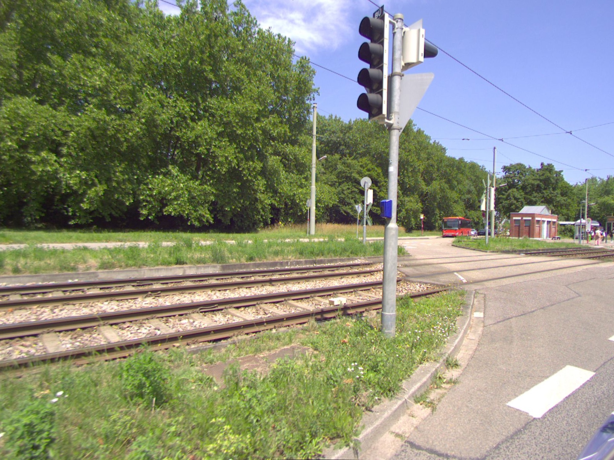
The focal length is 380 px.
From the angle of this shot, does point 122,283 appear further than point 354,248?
No

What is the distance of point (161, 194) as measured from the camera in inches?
1116

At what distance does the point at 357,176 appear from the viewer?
193 feet

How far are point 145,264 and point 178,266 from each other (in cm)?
85

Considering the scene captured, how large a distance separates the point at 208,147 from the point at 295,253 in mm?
20564

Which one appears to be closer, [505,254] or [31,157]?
[505,254]

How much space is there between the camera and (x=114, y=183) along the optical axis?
25.7m

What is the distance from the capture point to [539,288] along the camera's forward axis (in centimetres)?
831

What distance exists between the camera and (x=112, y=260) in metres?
10.6

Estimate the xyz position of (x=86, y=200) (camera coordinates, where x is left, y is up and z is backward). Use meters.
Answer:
(14.27, 1.83, -25.11)

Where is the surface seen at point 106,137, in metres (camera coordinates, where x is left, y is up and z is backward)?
(12.92, 5.74, -24.89)

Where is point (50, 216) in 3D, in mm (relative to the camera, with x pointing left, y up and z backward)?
(22357, 1112, -33871)

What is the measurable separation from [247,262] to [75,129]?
19.0m

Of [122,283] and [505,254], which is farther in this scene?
[505,254]

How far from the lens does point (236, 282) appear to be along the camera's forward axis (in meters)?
8.50

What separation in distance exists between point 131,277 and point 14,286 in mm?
2232

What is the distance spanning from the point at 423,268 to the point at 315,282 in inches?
162

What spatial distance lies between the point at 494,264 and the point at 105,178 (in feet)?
78.4

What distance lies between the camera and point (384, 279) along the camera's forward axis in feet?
34.1

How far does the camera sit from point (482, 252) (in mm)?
20858

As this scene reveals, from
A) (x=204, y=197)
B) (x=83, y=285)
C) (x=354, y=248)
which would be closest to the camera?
(x=83, y=285)

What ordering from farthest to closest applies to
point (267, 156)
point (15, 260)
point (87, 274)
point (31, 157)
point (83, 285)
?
point (267, 156)
point (31, 157)
point (15, 260)
point (87, 274)
point (83, 285)

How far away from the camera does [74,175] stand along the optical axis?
24.3 m
